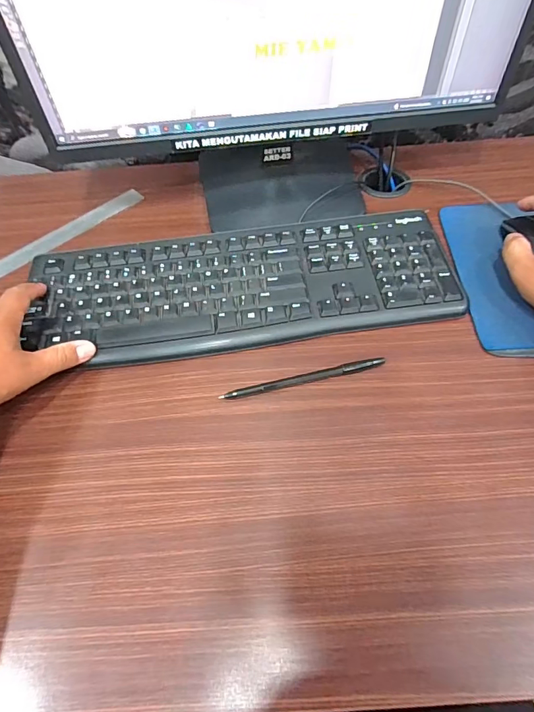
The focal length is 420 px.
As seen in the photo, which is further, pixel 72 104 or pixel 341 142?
pixel 341 142

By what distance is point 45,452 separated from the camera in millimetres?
360

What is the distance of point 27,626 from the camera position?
29.0cm

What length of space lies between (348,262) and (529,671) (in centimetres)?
35.0

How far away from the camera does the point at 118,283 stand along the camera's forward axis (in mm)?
437

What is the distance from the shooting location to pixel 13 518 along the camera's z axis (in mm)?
330

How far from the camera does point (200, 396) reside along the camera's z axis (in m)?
0.38

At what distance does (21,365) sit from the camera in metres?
0.34

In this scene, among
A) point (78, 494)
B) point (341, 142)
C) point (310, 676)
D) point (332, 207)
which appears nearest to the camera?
point (310, 676)

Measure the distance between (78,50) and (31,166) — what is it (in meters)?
0.27

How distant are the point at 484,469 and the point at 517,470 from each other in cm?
2.4

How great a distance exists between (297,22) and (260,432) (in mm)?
376

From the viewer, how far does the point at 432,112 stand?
18.79 inches

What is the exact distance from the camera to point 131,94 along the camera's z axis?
1.403 feet

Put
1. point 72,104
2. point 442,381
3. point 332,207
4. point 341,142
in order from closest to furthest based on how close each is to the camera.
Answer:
point 442,381
point 72,104
point 332,207
point 341,142

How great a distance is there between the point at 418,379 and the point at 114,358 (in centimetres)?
28.1

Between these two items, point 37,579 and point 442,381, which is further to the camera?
point 442,381

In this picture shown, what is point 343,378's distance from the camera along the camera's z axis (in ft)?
1.25

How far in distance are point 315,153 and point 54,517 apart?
0.51 m

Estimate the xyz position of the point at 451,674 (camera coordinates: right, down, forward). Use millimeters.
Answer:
(115, 198, 264)

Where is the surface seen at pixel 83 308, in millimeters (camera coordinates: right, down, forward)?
(-182, -47, 422)

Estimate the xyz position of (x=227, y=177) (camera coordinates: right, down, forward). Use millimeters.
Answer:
(-52, -231, 549)
